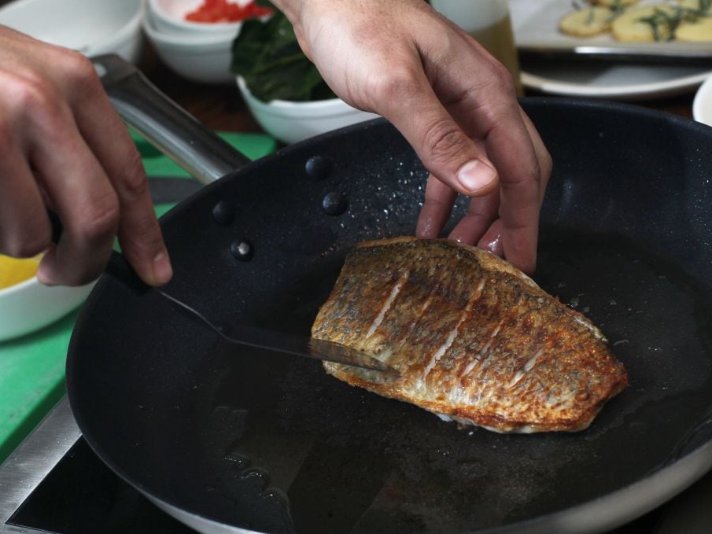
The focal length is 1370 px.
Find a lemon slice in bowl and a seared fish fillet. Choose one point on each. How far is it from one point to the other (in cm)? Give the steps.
Lemon slice in bowl: at (9, 269), depth ≈ 78.4 cm
Seared fish fillet: at (467, 339), depth ≈ 62.4 cm
Gap in the image plane ≈ 24.4 cm
Depth gap = 78.4 − 62.4 = 16.0 cm
Distance = √(gap in the image plane² + depth gap²) = √(24.4² + 16.0²) = 29.2 cm
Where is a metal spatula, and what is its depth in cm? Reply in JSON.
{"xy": [256, 333], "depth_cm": 65.1}
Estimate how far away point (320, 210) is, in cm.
73.1
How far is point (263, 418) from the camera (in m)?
0.628
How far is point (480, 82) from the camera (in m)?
0.629
